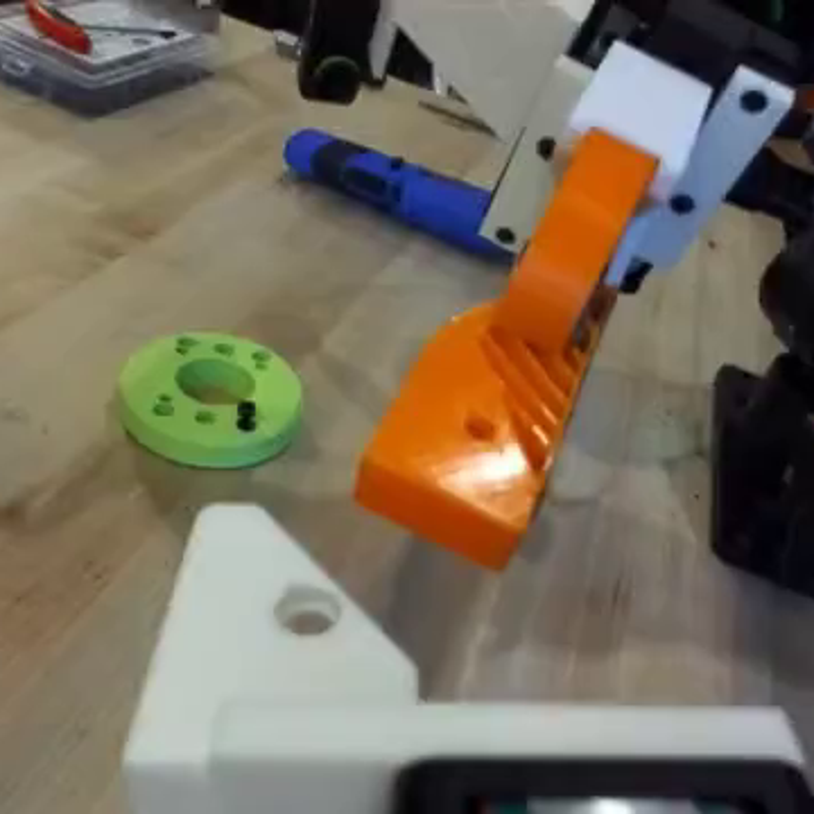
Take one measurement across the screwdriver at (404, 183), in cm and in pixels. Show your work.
True size ≈ 4.3 cm
Edges: (392, 217), (412, 164)
Size in pixels = √((412 − 392)² + (217 − 164)²) = 57 px
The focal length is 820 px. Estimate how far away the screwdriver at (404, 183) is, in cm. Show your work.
Depth = focal length × true size ÷ size in pixels = 820 × 4.3 ÷ 57 = 61.9 cm
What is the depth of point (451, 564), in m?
0.380
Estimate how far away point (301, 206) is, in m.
0.633
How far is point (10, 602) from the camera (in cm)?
30.7
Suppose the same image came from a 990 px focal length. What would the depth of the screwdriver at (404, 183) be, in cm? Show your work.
Depth = focal length × true size ÷ size in pixels = 990 × 4.3 ÷ 57 = 74.7 cm
